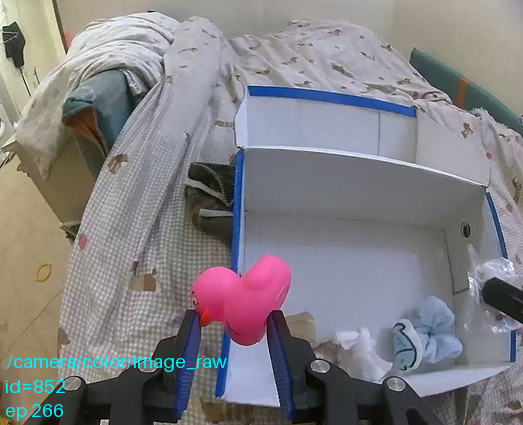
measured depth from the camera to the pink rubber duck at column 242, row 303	10.6 cm
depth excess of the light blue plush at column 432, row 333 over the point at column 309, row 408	19.3 cm
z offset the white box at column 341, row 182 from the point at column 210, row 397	7.1 cm
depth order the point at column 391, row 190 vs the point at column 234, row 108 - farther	The point at column 234, row 108
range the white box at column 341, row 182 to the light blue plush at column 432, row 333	22.4 cm
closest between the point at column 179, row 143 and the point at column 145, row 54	The point at column 179, row 143
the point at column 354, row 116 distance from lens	45.0 cm
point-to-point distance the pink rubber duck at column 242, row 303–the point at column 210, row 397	19.5 cm
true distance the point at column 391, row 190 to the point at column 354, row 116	22.1 cm
